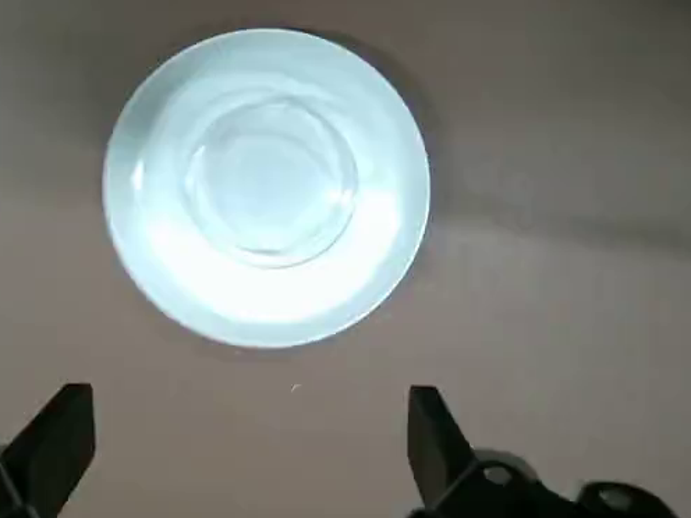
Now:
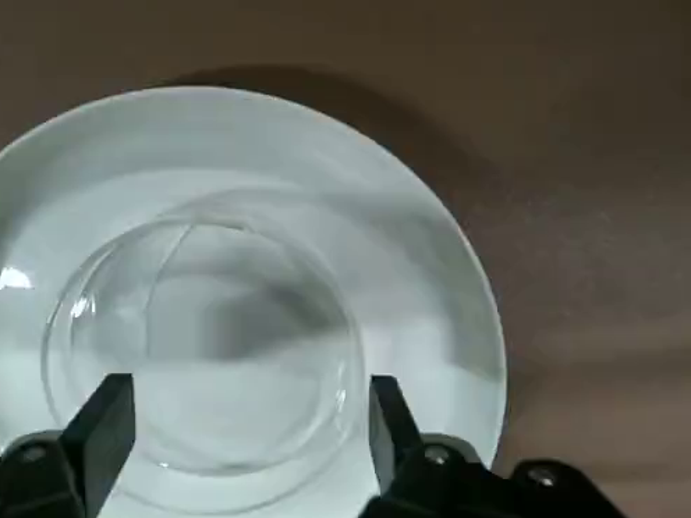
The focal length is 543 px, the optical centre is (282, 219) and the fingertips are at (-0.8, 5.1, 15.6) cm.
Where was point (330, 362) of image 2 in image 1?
[338, 189]
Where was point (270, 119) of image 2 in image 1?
[329, 54]
